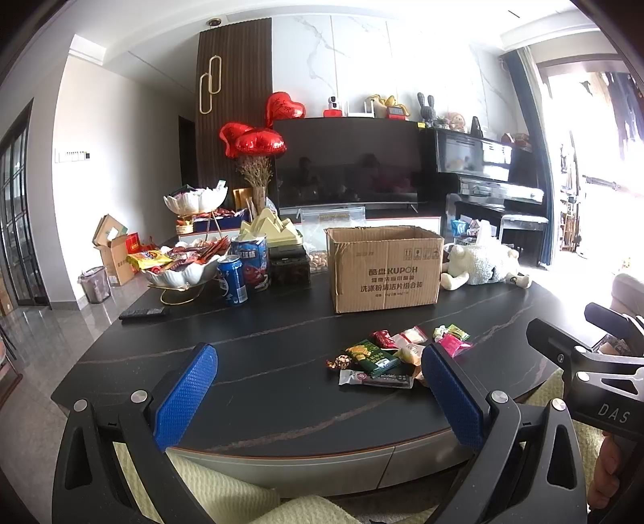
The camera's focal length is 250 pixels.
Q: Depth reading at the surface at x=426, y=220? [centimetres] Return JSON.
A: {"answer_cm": 168}
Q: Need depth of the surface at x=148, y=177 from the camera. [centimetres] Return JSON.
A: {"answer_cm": 248}
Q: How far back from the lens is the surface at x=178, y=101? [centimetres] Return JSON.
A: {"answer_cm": 279}
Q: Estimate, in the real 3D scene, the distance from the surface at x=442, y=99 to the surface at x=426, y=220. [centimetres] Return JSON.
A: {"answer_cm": 128}
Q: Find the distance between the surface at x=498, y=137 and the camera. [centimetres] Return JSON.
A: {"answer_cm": 178}
